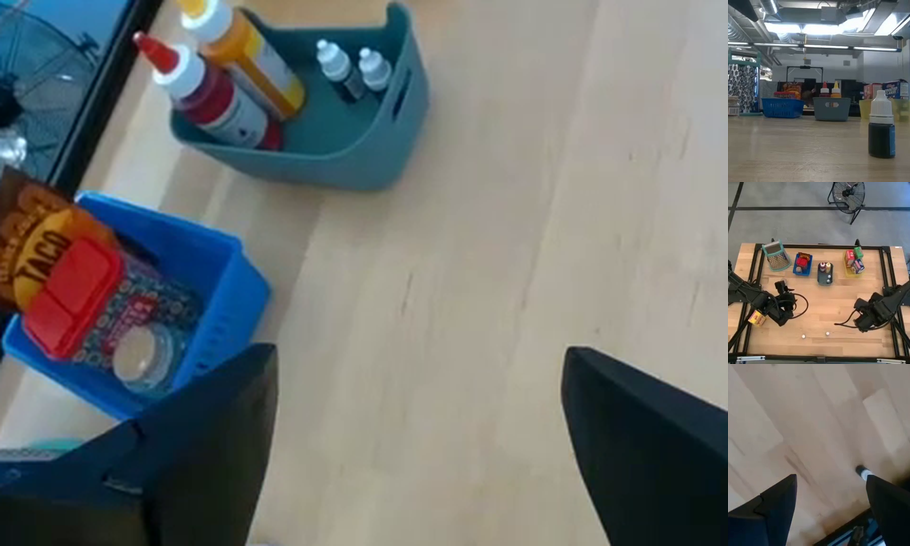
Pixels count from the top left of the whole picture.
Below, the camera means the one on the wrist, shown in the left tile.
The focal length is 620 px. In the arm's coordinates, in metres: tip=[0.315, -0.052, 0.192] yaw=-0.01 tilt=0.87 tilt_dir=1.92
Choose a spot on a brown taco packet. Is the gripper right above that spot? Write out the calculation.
Brown taco packet: at (5, 249)
Going straight down, the gripper lands at: (556, 486)
Offset right in the picture ≈ -0.272 m
Offset up in the picture ≈ 0.126 m
Picture right, in the arm's axes = (cos(yaw), sin(yaw)) = (cos(-0.01), sin(-0.01)) = (1.000, -0.010)
Picture up, in the arm's axes = (-sin(yaw), cos(yaw)) = (0.010, 1.000)
Move = offset right × picture right + offset up × picture up = -0.272 × (1.000, -0.010) + 0.126 × (0.010, 1.000) = (-0.271, 0.129) m
Target = tip + move = (0.315, -0.052) + (-0.271, 0.129) = (0.044, 0.077) m
Distance to move = √((-0.271)² + 0.129²) = 0.300 m
Lined up (within 0.02 m)? 0.300 ≥ 0.02, so no
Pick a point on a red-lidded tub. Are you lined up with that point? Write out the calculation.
Red-lidded tub: at (75, 297)
Going straight down, the gripper lands at: (556, 486)
Offset right in the picture ≈ -0.231 m
Offset up in the picture ≈ 0.098 m
Picture right, in the arm's axes = (cos(yaw), sin(yaw)) = (cos(-0.01), sin(-0.01)) = (1.000, -0.010)
Picture up, in the arm's axes = (-sin(yaw), cos(yaw)) = (0.010, 1.000)
Move = offset right × picture right + offset up × picture up = -0.231 × (1.000, -0.010) + 0.098 × (0.010, 1.000) = (-0.230, 0.100) m
Target = tip + move = (0.315, -0.052) + (-0.230, 0.100) = (0.085, 0.048) m
Distance to move = √((-0.230)² + 0.100²) = 0.251 m
Lined up (within 0.02 m)? 0.251 ≥ 0.02, so no
